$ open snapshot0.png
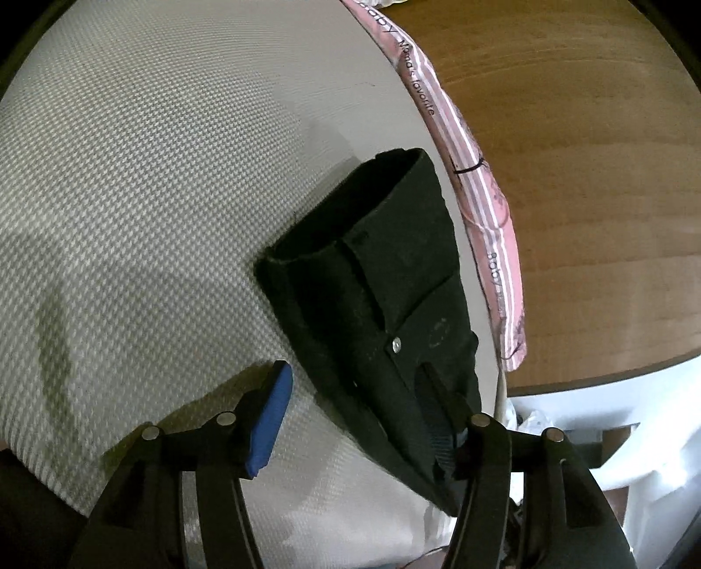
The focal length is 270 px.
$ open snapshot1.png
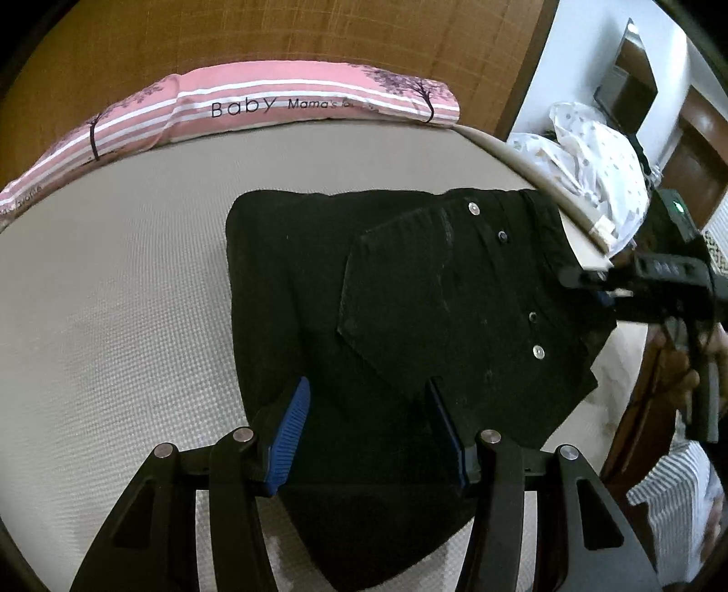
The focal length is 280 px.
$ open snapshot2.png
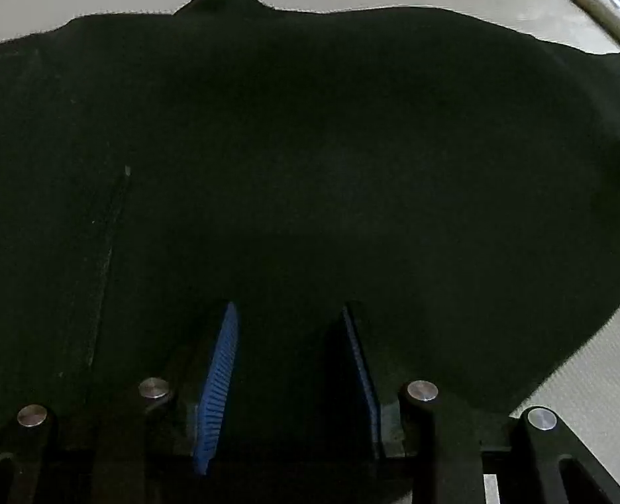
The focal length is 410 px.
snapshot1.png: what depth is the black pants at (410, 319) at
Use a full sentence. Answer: The black pants at (410, 319) appear at a camera distance of 14.0 centimeters.
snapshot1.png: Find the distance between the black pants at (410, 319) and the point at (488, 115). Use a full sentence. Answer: The estimated distance from the point at (488, 115) to the black pants at (410, 319) is 83.2 centimeters.
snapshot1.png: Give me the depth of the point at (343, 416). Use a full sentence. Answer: From the lens, the point at (343, 416) is about 11.7 centimeters away.
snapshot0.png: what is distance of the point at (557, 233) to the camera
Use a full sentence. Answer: From the look of it, the point at (557, 233) is 58.0 centimeters from the camera.
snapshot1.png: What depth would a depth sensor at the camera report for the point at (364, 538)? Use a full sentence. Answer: The point at (364, 538) has a depth from the camera of 8.7 centimeters.
